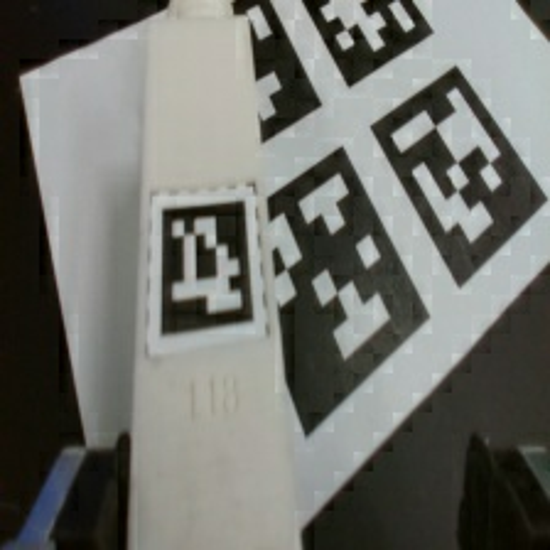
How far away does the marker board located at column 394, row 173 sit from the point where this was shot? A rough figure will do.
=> 142 mm
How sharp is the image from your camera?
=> Somewhat blurry, with compression artifacts
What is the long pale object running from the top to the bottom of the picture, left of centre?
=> It is a long off-white bar with a black-and-white square marker stuck on it.
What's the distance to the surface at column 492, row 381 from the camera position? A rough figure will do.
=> 116 mm
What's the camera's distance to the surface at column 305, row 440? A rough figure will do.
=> 105 mm
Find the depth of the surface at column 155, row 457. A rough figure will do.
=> 75 mm
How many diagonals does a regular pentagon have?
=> A regular pentagon has five diagonals.
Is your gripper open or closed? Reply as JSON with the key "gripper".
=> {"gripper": "open"}
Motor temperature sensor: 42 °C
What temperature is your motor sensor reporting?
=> My motor sensor is reporting 42 °C.
